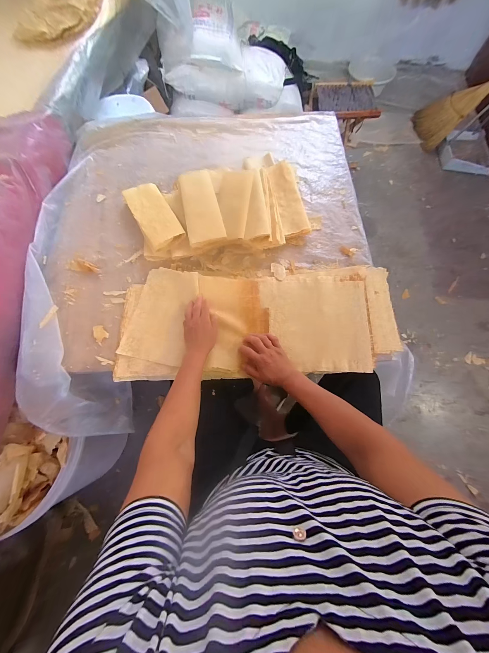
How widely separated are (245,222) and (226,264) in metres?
0.129

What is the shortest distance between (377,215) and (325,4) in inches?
64.34

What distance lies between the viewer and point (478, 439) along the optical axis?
97.9cm

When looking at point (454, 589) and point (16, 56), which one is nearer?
point (454, 589)

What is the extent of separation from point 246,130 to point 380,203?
1.019 m

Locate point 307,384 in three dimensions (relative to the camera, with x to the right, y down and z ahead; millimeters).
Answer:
(140, 128, 519)

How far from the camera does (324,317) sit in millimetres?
654

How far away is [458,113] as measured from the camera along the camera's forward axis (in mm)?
1409

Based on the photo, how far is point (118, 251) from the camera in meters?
0.722

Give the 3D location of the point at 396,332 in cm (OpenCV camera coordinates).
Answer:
(42.8, 1.8, 65.6)

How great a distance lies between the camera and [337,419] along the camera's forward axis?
43.6 centimetres

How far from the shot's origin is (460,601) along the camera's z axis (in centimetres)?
16.4

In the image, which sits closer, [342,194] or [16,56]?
[342,194]

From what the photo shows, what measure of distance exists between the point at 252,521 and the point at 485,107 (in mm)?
2305

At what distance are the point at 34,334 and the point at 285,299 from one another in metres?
0.691

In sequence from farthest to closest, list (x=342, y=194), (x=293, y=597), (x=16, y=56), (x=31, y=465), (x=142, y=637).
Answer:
(x=16, y=56)
(x=342, y=194)
(x=31, y=465)
(x=293, y=597)
(x=142, y=637)

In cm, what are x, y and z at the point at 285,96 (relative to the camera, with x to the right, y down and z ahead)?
(27.4, -155.7, 157.8)

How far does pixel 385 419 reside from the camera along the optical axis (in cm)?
75.2

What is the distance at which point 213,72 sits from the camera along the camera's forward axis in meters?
1.331

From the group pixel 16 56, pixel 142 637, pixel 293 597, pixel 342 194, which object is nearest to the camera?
pixel 142 637

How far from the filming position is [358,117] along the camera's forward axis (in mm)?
1243

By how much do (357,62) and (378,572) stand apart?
278.4cm

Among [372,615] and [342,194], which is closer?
[372,615]
